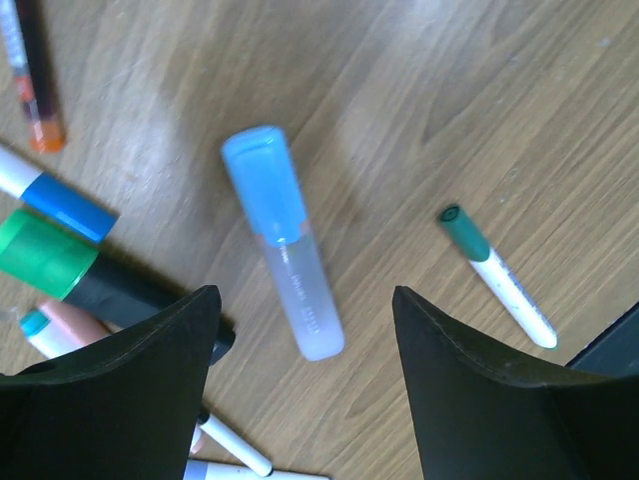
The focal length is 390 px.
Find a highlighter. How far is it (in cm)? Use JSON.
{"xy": [256, 155], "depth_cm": 14.1}
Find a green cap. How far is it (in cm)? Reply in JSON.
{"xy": [41, 254], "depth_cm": 14.7}
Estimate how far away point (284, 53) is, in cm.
14.0
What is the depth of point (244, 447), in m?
0.234
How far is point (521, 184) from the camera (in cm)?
18.3
